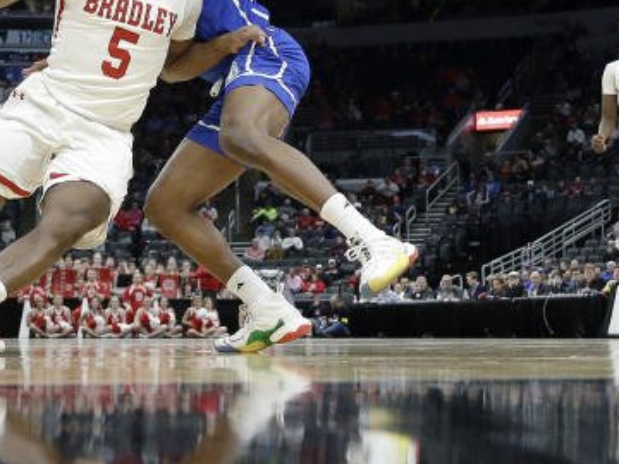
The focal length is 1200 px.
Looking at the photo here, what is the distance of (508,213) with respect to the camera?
20111 mm

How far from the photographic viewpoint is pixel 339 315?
581 inches

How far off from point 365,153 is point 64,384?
25.4m

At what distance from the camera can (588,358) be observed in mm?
2989

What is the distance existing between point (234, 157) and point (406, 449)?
9.91 feet

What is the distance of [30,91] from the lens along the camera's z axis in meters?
3.47

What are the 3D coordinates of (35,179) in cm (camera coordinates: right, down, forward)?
(-75, -14, 349)

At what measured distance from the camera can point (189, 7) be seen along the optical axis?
3.76 metres

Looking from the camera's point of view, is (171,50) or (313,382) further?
(171,50)

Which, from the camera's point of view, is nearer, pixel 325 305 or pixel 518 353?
pixel 518 353

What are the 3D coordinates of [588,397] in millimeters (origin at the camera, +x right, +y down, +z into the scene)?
(353, 210, 1481)

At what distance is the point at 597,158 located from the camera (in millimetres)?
22336

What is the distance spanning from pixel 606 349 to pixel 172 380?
97.7 inches

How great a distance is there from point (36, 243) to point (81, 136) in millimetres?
363

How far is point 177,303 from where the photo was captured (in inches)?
620

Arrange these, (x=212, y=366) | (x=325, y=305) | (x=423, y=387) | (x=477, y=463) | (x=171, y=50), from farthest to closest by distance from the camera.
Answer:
(x=325, y=305)
(x=171, y=50)
(x=212, y=366)
(x=423, y=387)
(x=477, y=463)

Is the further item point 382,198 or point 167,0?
point 382,198

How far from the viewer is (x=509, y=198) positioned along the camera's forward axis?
2089 centimetres

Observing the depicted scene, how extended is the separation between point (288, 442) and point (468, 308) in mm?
11702

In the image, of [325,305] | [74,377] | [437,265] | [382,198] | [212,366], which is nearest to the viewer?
[74,377]

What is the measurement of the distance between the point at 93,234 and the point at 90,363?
71 centimetres

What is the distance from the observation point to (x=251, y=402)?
1.46 meters

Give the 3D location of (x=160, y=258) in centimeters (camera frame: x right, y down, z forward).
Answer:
(-239, 46, 2019)
